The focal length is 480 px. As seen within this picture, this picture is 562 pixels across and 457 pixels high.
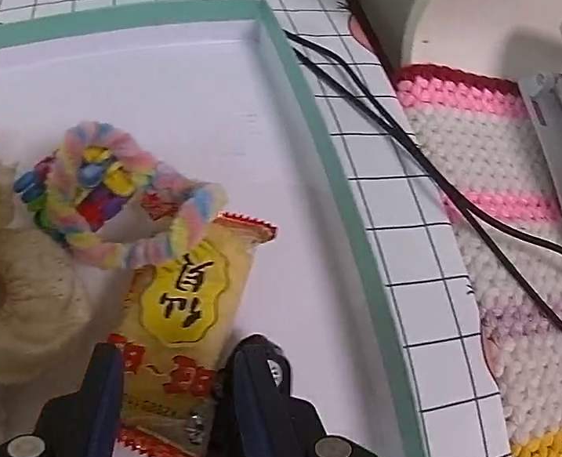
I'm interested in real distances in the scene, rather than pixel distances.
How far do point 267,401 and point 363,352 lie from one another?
0.099 metres

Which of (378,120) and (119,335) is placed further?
(378,120)

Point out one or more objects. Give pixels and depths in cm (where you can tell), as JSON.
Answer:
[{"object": "yellow snack packet", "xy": [191, 314], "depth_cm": 15.9}, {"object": "black cable", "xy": [360, 87]}, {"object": "stand", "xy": [560, 152], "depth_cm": 27.8}, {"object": "rainbow pipe-cleaner ring", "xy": [114, 193]}, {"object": "crocheted mat", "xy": [548, 385], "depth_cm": 20.3}, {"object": "teal-rimmed white tray", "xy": [309, 142], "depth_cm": 22.5}]

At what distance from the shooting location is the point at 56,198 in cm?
15.7

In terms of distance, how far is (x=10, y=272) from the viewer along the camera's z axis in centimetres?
14.9

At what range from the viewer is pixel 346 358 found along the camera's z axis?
189 millimetres

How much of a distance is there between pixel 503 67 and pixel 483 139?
2.48 inches

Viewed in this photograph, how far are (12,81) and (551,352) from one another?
12.82 inches

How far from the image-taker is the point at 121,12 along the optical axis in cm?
24.1

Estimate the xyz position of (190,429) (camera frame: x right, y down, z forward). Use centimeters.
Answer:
(-2.7, 6.6, 14.6)

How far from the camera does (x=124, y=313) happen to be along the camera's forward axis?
157mm

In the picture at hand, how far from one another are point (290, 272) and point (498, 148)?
0.557 feet

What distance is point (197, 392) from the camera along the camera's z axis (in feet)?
0.483

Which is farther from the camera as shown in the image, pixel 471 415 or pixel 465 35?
pixel 465 35

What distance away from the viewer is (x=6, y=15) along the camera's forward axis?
272mm

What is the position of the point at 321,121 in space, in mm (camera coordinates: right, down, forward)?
(19, -47, 213)

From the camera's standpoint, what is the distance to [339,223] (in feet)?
0.667
